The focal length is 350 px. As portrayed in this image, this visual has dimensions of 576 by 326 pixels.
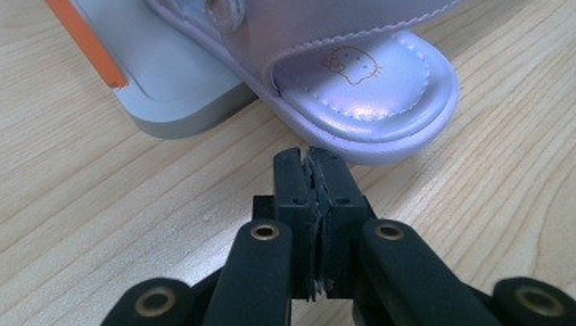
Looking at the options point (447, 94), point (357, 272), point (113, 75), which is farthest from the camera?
point (113, 75)

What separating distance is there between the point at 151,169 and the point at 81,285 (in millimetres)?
46

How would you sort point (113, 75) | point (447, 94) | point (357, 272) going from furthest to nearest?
point (113, 75)
point (447, 94)
point (357, 272)

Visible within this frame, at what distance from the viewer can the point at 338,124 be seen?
0.324 ft

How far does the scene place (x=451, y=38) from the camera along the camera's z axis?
0.154 meters

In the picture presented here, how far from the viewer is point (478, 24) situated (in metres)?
0.157

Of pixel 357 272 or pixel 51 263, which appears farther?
pixel 51 263

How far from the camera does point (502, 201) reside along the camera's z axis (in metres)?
0.123

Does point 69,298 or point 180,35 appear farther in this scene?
point 180,35

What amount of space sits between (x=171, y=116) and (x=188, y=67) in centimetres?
2.5

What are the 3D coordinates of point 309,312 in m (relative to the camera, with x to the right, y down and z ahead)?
(0.006, 0.046, 0.108)

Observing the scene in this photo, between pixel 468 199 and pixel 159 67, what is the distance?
12.8 cm

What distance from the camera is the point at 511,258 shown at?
115 mm

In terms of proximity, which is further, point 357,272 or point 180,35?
point 180,35

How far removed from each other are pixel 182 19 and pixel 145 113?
4.4 centimetres

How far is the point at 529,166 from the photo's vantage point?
128mm

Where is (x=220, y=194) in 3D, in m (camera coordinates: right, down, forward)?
(-0.025, 0.012, 0.125)

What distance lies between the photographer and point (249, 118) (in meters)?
0.139

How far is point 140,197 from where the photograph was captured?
125 mm

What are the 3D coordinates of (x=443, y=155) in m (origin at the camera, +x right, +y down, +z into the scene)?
(0.057, -0.003, 0.130)

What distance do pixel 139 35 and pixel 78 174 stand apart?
65mm

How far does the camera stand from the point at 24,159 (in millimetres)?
133

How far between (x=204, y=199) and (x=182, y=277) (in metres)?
0.028
